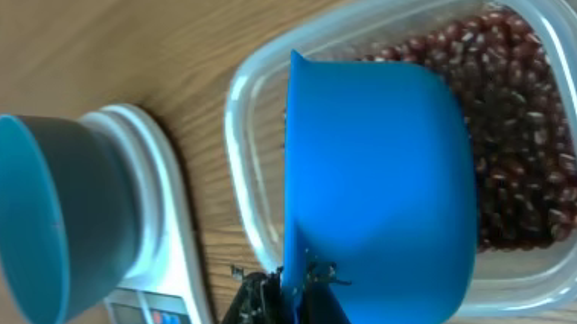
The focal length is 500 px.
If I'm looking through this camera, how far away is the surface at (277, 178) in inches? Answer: 9.8 inches.
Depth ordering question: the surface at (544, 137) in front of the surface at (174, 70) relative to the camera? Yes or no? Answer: yes
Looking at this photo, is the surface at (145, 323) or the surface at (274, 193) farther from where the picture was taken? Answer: The more distant is the surface at (145, 323).
